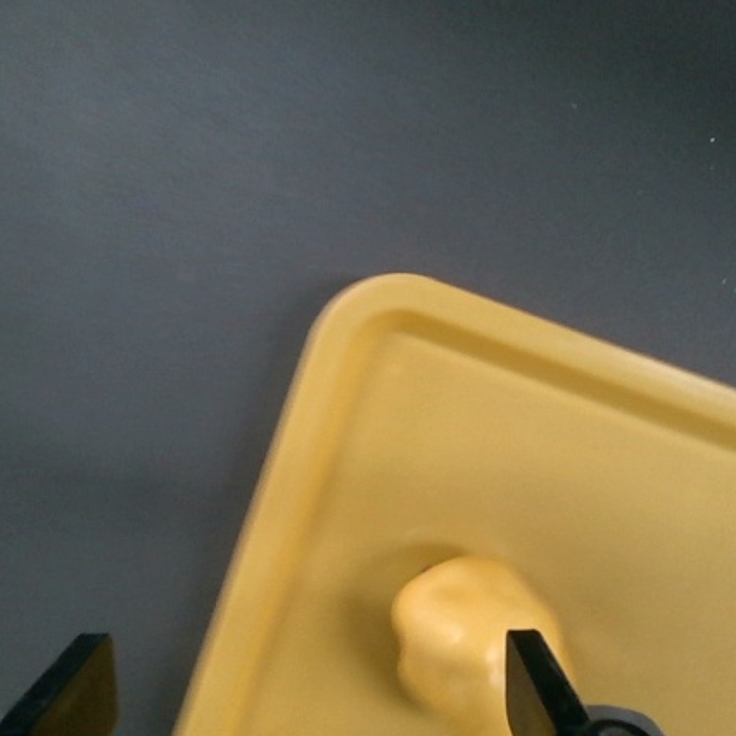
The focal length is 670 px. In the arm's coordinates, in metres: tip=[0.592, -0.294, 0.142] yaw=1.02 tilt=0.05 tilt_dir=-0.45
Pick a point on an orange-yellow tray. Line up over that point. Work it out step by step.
Orange-yellow tray: at (707, 534)
Going straight down, the gripper lands at: (330, 515)
Gap right in the image: about 0.173 m
Gap up in the image: about -0.012 m
Image right, in the arm's axes = (cos(yaw), sin(yaw)) = (cos(1.02), sin(1.02)) = (0.523, 0.852)
Image up, in the arm's axes = (-sin(yaw), cos(yaw)) = (-0.852, 0.523)
Move = gap right * image right + gap up * image up = 0.173 * (0.523, 0.852) + (-0.012) * (-0.852, 0.523) = (0.101, 0.141) m
Goal = tip + move = (0.592, -0.294) + (0.101, 0.141) = (0.693, -0.153) m
Length of the move = sqrt(0.101^2 + 0.141^2) = 0.173 m
Already lined up (within 0.02 m)? 0.173 >= 0.02, so no
